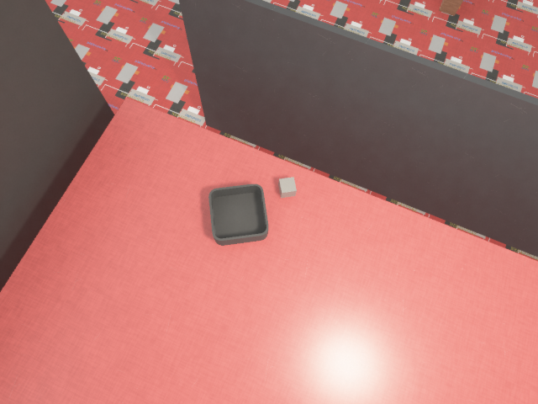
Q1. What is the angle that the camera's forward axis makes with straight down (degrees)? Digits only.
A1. 20

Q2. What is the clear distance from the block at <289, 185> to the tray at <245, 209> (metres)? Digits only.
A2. 0.042

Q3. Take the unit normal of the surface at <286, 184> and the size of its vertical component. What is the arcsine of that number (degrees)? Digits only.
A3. 90

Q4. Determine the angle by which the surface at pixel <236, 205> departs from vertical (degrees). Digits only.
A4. 90

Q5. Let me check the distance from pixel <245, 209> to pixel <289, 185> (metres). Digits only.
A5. 0.120

